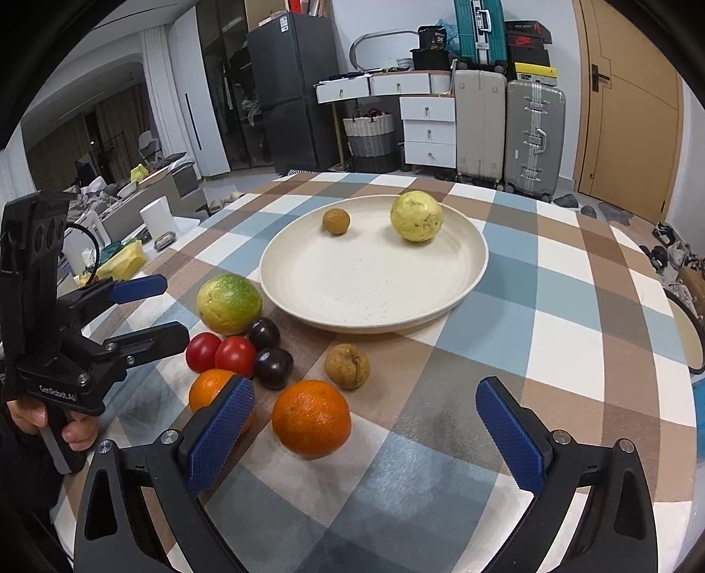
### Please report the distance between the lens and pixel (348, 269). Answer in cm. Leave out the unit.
22.3

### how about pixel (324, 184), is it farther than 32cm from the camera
yes

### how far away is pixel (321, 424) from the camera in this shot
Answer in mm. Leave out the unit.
109

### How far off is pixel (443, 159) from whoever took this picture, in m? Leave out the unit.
1.451

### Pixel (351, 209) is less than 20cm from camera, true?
no

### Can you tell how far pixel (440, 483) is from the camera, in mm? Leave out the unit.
107

